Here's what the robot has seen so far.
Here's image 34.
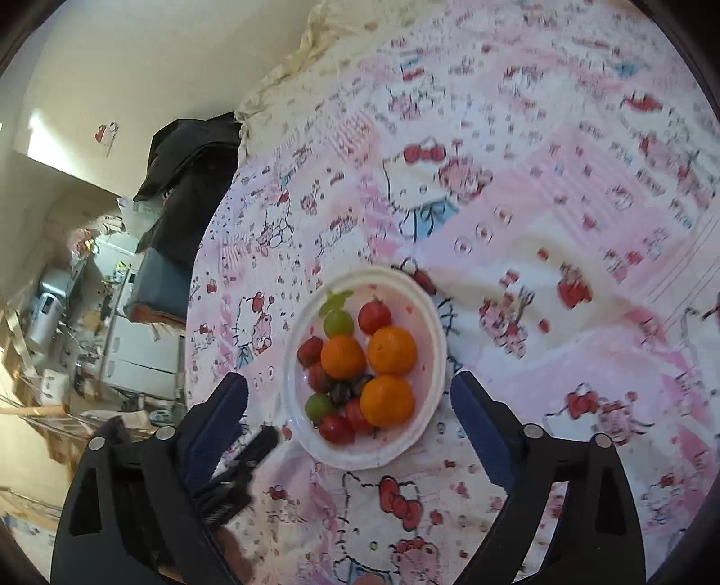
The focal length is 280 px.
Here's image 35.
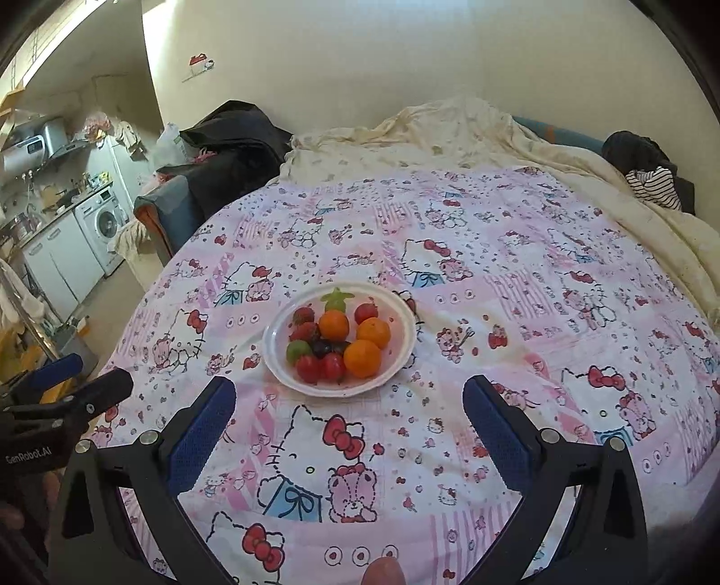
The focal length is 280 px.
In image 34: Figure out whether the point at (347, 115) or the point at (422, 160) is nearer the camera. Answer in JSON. {"value": "point at (422, 160)"}
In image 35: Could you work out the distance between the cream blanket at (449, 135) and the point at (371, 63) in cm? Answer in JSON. {"value_cm": 68.0}
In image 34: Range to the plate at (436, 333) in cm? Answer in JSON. {"value_cm": 20.9}
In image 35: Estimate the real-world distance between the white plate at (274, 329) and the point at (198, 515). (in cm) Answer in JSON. {"value_cm": 26.5}
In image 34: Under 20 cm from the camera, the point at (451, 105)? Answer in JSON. {"value": false}
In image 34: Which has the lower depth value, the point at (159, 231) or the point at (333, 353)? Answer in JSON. {"value": "point at (333, 353)"}
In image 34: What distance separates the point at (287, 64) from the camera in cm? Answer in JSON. {"value_cm": 91.5}
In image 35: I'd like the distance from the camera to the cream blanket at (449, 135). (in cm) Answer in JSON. {"value_cm": 115.3}
